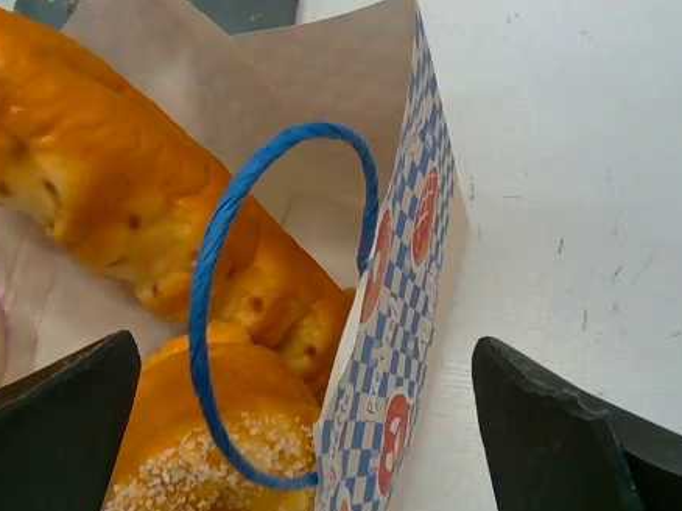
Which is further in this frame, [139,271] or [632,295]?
[632,295]

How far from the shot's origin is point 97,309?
1.035 feet

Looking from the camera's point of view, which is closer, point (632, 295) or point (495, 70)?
point (632, 295)

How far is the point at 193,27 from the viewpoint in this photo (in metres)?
0.273

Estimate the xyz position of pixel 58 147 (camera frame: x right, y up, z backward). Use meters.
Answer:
(-0.104, 0.040, -0.223)

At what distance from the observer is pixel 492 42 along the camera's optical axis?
1.774 feet

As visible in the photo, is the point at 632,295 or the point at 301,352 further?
the point at 632,295

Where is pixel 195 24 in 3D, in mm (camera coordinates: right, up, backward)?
(-64, 101, -269)

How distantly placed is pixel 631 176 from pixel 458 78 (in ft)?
0.539

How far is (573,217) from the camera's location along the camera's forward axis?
484 millimetres

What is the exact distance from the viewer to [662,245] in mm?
466

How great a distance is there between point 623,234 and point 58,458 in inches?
18.06

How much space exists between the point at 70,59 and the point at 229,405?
0.493ft

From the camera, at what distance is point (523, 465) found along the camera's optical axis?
11.1 cm

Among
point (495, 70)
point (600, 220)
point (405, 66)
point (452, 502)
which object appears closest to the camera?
point (405, 66)

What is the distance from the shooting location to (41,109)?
21.6cm

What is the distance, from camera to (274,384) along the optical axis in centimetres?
28.0

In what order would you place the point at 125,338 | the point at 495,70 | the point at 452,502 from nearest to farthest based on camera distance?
the point at 125,338
the point at 452,502
the point at 495,70

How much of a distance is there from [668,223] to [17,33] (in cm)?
44.8

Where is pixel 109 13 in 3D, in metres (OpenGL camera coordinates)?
(-0.110, 0.115, -0.292)

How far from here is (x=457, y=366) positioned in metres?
0.465

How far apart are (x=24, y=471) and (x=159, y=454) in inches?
6.03

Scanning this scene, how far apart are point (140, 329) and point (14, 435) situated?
247 millimetres
